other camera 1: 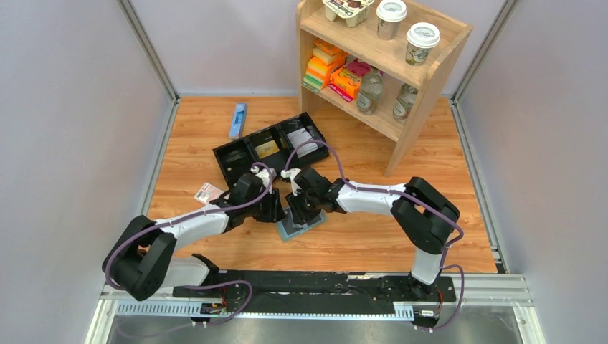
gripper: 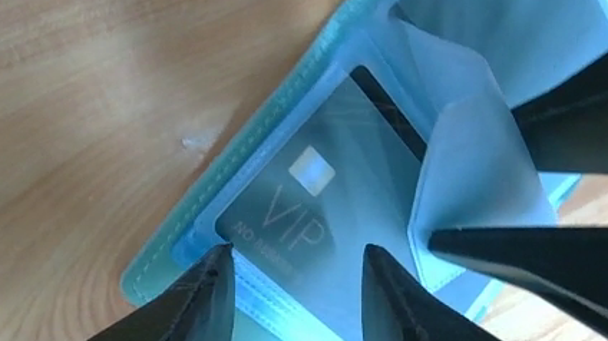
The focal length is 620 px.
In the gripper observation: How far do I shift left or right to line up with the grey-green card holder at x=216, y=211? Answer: left 1.9 centimetres
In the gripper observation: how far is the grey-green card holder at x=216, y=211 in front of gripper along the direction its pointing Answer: 0.8 centimetres
